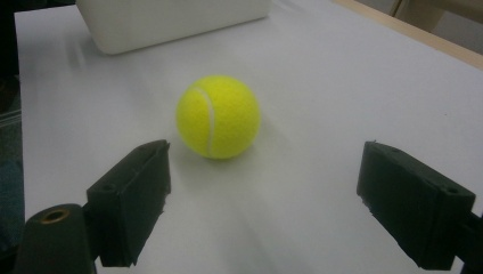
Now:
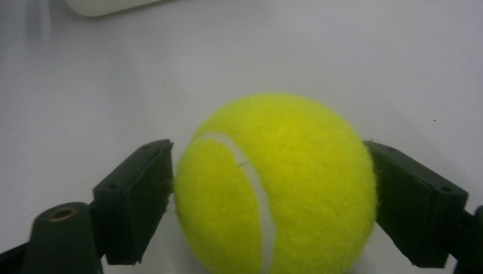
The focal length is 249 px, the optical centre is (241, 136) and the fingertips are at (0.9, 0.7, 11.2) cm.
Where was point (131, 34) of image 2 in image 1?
[139, 64]
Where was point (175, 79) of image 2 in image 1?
[168, 87]
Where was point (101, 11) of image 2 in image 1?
[120, 51]
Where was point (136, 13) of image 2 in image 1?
[141, 52]
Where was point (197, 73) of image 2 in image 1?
[181, 83]
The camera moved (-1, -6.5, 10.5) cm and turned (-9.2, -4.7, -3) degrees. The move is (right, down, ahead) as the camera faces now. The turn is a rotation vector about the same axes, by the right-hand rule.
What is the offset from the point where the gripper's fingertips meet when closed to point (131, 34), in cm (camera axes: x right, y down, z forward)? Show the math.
Match in image 1: (139, 64)
Lens distortion: small
With the camera's turn undone = (139, 64) rotated by (9.2, 4.7, 3) degrees = (162, 16)
Disparity in x = 162 − 131 = 31 px
Pixels from centre = 162 − 241 = -79 px
Depth = (focal length × move right − pixels from centre × move ahead) / disparity = (249 × (-1) − (-79) × 10.5) / 31 = (-249 − (-829.5)) / 31 = 580.5 / 31 = 18.7 cm
Right of the camera = (x − centre x) × depth / focal length = (131 − 241) × 18.7 / 249 = -8.3 cm
Down from the camera = (y − centre y) × depth / focal length = (34 − 136) × 18.7 / 249 = -7.7 cm
From the fingertips = (right, down, depth) − fingertips = (-8.3, -7.7, 18.7) − (0.9, 0.7, 11.2) = (-9.2, -8.4, 7.5) cm
Between the fingers? no
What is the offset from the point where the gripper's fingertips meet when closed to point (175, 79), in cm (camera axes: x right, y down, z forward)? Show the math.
Match in image 1: (168, 87)
Lens distortion: small
With the camera's turn undone = (168, 87) rotated by (9.2, 4.7, 3) degrees = (191, 42)
Disparity in y = 42 − 79 = -37 px
Pixels from centre = 42 − 136 = -94 px
Depth = (focal length × move down − pixels from centre × move ahead) / disparity = (249 × (-6.5) − (-94) × 10.5) / (-37) = (-1618.5 − (-987)) / (-37) = -631.5 / (-37) = 17.1 cm
Right of the camera = (x − centre x) × depth / focal length = (175 − 241) × 17.1 / 249 = -4.5 cm
Down from the camera = (y − centre y) × depth / focal length = (79 − 136) × 17.1 / 249 = -3.9 cm
From the fingertips = (right, down, depth) − fingertips = (-4.5, -3.9, 17.1) − (0.9, 0.7, 11.2) = (-5.4, -4.6, 5.9) cm
Between the fingers? no
